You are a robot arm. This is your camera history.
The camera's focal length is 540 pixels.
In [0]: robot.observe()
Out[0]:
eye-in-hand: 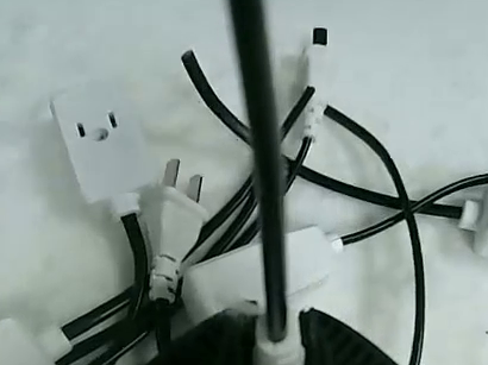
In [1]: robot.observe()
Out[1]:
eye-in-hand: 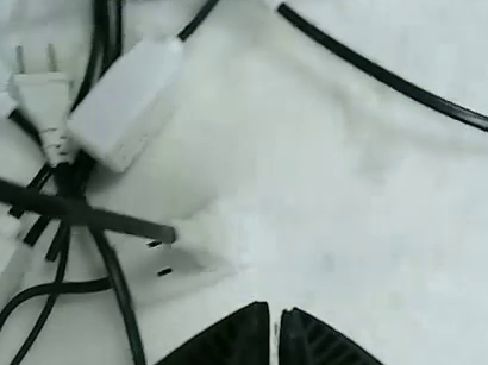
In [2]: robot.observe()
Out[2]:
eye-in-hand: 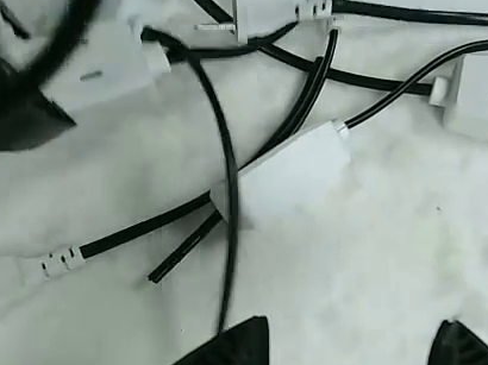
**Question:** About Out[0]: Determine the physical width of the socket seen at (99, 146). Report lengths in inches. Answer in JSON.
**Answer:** {"answer_in": 1.1}

